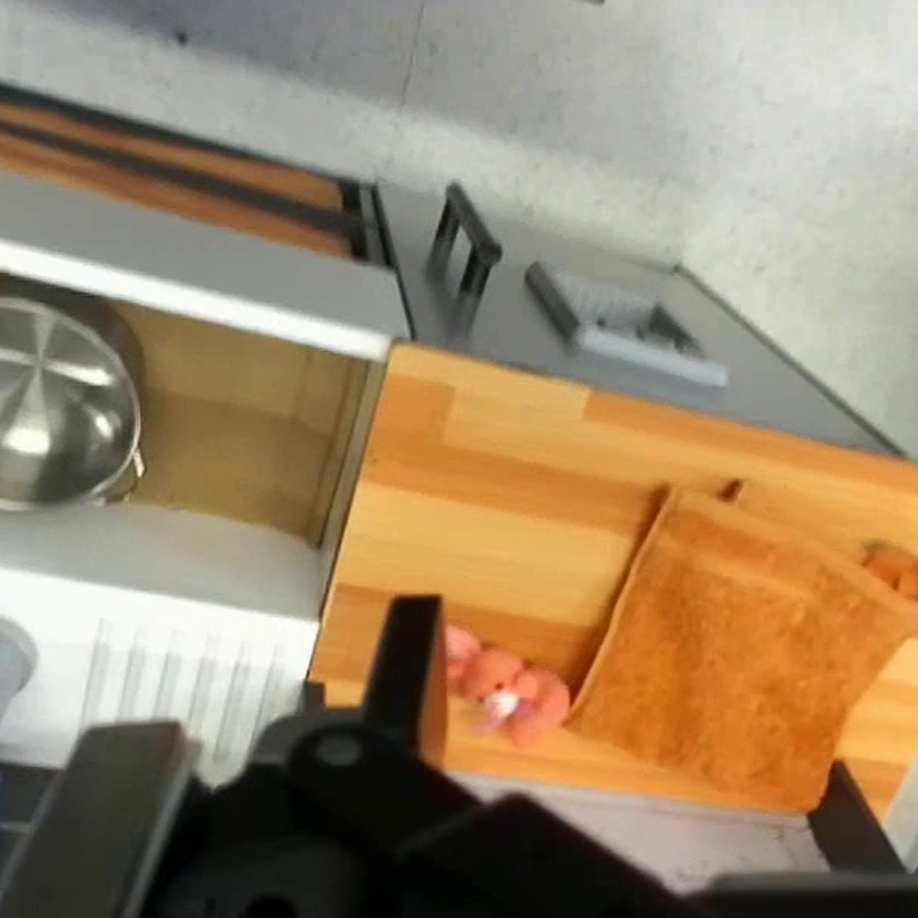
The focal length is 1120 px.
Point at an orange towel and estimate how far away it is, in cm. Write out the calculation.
Location: (757, 635)
Opposite edges: (700, 778), (799, 534)
Apparent span = √((799 − 700)² + (778 − 534)²) = 263 px
Actual span ≈ 15.4 cm
Distance = focal length × actual span ÷ apparent span = 1120 × 15.4 ÷ 263 = 65.6 cm
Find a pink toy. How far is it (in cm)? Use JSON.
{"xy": [519, 693], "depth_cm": 62.7}
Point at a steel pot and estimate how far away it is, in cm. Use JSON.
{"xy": [17, 360], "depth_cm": 57.7}
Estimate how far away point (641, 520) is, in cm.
61.4
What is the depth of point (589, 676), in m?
0.627
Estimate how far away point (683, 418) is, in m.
0.592
